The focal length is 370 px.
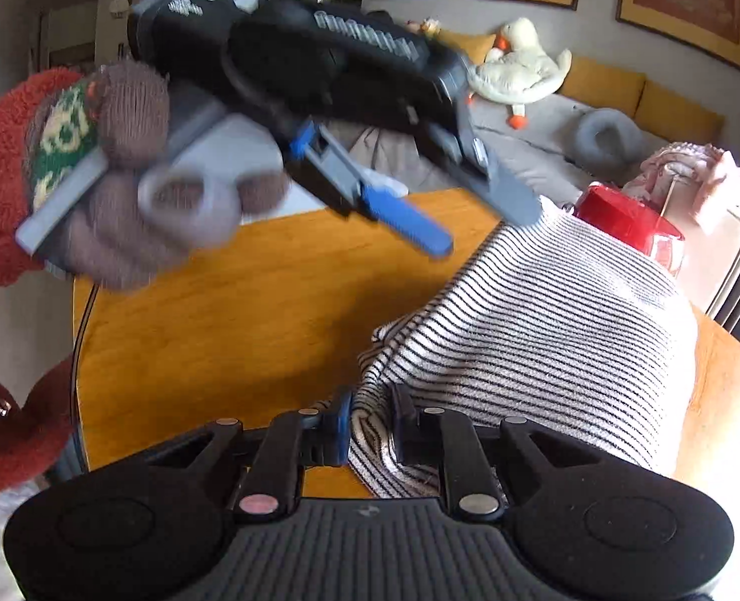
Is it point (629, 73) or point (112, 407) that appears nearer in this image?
point (112, 407)

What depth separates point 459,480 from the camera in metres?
0.062

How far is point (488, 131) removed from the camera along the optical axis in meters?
1.457

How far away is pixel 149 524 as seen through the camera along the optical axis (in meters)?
0.046

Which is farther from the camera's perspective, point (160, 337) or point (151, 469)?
point (160, 337)

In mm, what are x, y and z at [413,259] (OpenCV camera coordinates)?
(39, -37, 330)

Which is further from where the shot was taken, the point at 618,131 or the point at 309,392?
the point at 618,131

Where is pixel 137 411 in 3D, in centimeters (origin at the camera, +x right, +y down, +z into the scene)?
(-12.5, 5.9, 16.6)

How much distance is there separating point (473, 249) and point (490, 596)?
34.9 centimetres

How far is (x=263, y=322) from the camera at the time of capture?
0.237 m

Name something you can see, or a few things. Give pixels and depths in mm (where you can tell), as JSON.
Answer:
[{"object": "black-and-white striped garment", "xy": [539, 318]}, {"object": "yellow wooden table", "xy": [239, 318], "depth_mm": 237}, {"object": "red pot", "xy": [624, 218], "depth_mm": 529}, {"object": "stuffed goose", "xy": [520, 73], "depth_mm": 1414}]

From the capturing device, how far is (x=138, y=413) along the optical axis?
0.165 metres

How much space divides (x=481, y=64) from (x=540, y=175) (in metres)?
0.977

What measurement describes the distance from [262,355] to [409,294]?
12.2 centimetres

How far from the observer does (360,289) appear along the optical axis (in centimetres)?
28.1

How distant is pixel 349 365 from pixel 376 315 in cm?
5.2

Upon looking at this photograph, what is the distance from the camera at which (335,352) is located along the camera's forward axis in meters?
0.225

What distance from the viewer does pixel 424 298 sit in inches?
11.13
